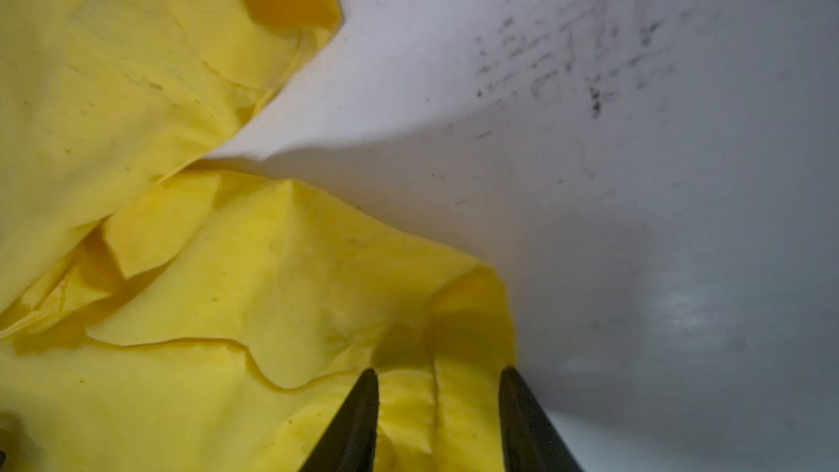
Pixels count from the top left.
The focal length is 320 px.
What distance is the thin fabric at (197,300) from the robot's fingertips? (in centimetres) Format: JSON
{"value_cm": 9.4}
